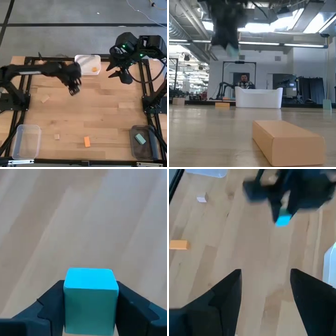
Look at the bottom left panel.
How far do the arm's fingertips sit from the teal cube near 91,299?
0.8 inches.
